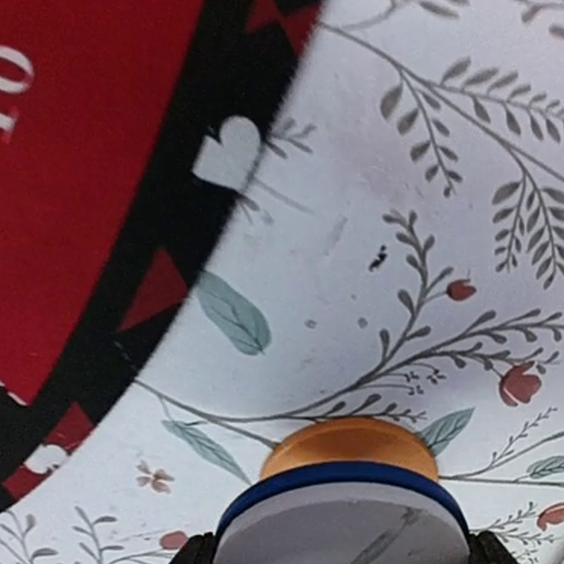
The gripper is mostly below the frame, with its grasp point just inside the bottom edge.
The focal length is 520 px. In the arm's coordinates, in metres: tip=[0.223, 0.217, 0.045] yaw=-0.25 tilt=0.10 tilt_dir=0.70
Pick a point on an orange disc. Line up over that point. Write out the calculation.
Orange disc: at (354, 438)
Spot straight below the gripper: (342, 559)
Offset right in the picture ≈ 0.006 m
Offset up in the picture ≈ 0.007 m
Picture right, in the arm's axes = (cos(yaw), sin(yaw)) = (cos(-0.25), sin(-0.25)) = (0.969, -0.247)
Picture up, in the arm's axes = (-sin(yaw), cos(yaw)) = (0.247, 0.969)
Move = offset right × picture right + offset up × picture up = 0.006 × (0.969, -0.247) + 0.007 × (0.247, 0.969) = (0.008, 0.005) m
New position = tip + move = (0.223, 0.217) + (0.008, 0.005) = (0.231, 0.222) m
Distance to move = √(0.008² + 0.005²) = 0.009 m
Lined up already (within 0.02 m)? 0.009 < 0.02, so yes
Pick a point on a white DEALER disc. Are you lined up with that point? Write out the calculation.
White DEALER disc: at (348, 557)
Spot straight below the gripper: (342, 559)
Offset right in the picture ≈ 0.001 m
Offset up in the picture ≈ 0.012 m
Picture right, in the arm's axes = (cos(yaw), sin(yaw)) = (cos(-0.25), sin(-0.25)) = (0.969, -0.247)
Picture up, in the arm's axes = (-sin(yaw), cos(yaw)) = (0.247, 0.969)
Move = offset right × picture right + offset up × picture up = 0.001 × (0.969, -0.247) + 0.012 × (0.247, 0.969) = (0.004, 0.011) m
New position = tip + move = (0.223, 0.217) + (0.004, 0.011) = (0.227, 0.228) m
Distance to move = √(0.004² + 0.011²) = 0.012 m
Lined up (within 0.02 m)? 0.012 < 0.02, so yes
